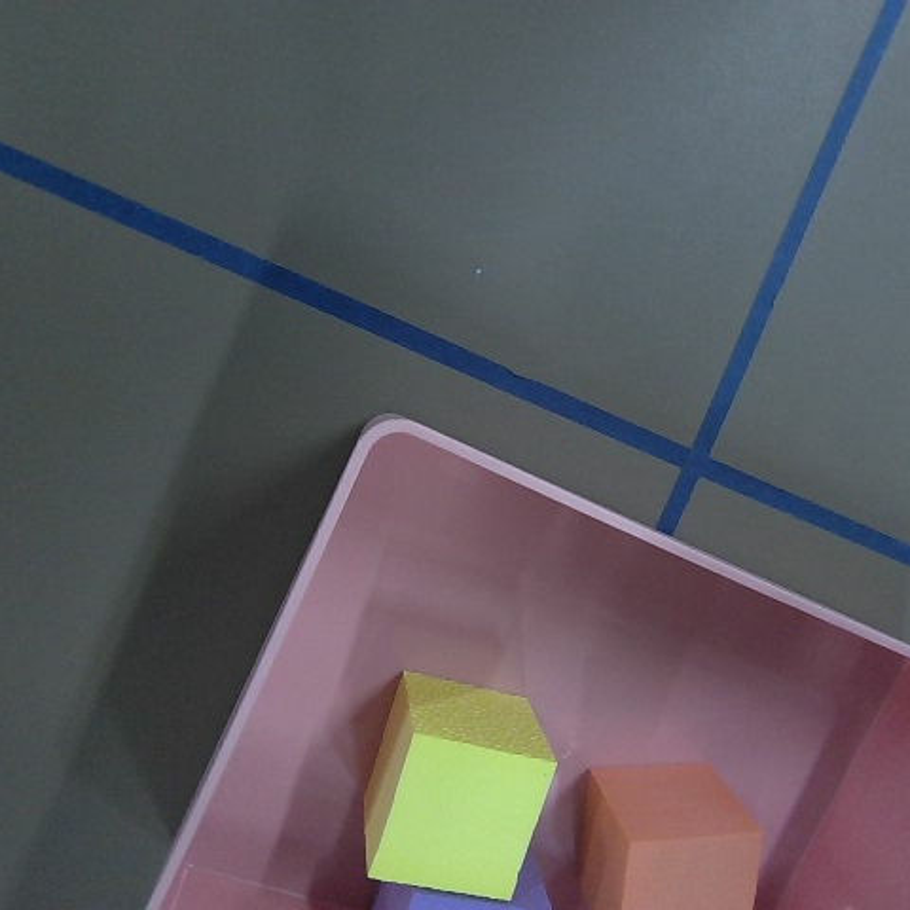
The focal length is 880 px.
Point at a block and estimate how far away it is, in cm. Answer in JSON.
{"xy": [465, 766], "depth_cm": 34.9}
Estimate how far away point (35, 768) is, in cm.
37.5
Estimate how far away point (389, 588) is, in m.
0.391
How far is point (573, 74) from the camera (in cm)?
37.1
